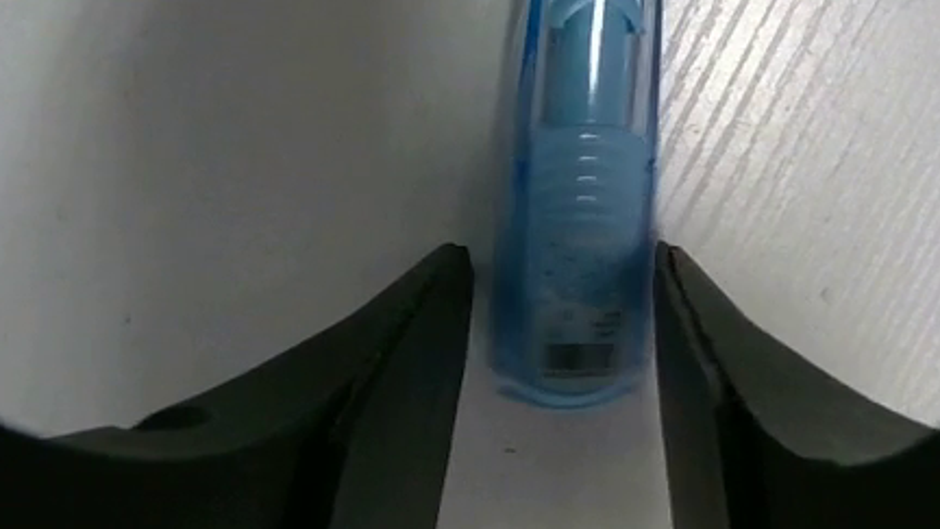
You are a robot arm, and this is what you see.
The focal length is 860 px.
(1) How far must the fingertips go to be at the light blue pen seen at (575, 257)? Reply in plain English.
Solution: Straight-line range from the fingertips to the light blue pen seen at (575, 257): 1.1 cm.
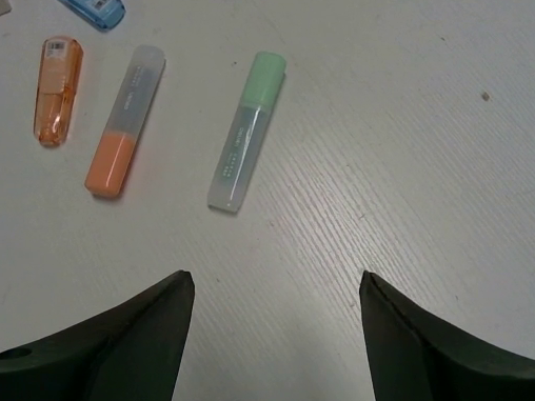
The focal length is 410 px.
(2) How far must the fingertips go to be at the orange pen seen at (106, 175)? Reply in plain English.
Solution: Straight-line range from the fingertips to the orange pen seen at (106, 175): 18.7 cm.
